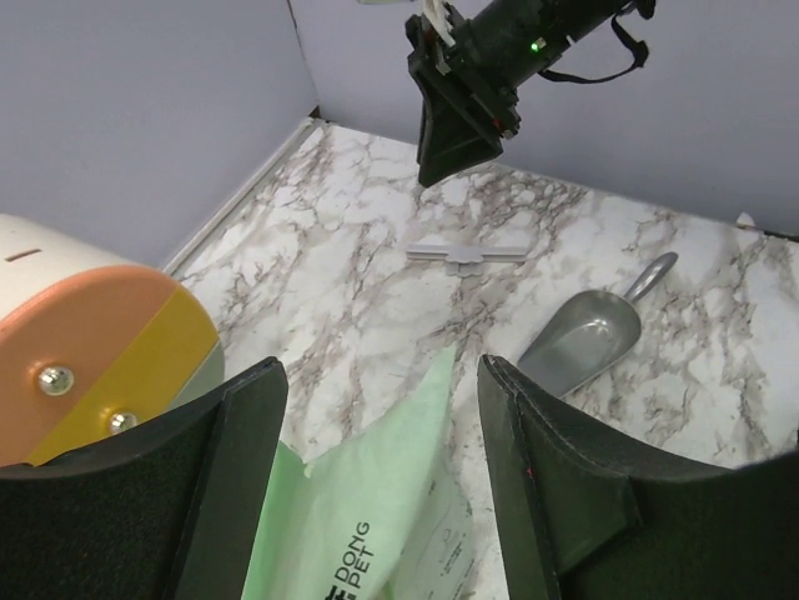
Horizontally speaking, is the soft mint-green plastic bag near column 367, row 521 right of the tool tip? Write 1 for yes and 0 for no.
0

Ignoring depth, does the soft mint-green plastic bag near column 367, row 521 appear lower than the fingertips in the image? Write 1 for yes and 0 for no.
1

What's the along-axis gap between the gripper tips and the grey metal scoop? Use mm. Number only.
243

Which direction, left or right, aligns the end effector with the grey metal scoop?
right

